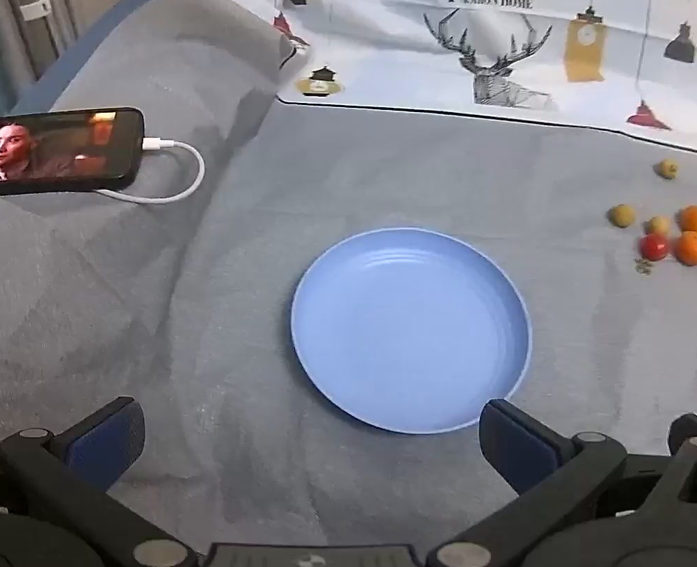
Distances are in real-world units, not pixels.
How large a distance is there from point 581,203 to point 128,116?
18.53 inches

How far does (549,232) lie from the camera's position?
0.512 metres

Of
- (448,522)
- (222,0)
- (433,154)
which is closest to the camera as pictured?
(448,522)

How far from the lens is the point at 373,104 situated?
637 millimetres

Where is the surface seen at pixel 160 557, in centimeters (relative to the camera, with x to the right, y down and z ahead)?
(-2.4, 3.6, 5.8)

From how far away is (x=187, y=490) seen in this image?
32.9 centimetres

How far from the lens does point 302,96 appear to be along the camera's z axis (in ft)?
2.109

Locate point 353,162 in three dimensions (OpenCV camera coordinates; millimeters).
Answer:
(6, -133, 560)

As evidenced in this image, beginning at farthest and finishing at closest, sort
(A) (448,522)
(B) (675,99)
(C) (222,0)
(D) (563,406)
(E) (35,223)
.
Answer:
(B) (675,99) → (C) (222,0) → (D) (563,406) → (A) (448,522) → (E) (35,223)

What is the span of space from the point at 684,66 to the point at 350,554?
861 mm

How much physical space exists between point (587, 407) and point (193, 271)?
1.165ft

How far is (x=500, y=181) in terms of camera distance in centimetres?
55.5

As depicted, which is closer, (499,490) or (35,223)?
(35,223)

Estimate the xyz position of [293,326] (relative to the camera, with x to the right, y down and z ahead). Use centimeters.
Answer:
(-4.3, 3.4, 40.3)

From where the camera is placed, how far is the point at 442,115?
0.623 m

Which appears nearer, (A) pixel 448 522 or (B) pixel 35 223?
(B) pixel 35 223

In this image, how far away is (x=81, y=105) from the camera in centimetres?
35.1

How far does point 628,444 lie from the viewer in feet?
1.209

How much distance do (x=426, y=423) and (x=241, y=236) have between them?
23.9 centimetres

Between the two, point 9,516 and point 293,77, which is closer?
point 9,516

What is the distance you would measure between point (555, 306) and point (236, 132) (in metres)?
0.346

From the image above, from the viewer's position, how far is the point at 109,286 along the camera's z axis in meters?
0.300
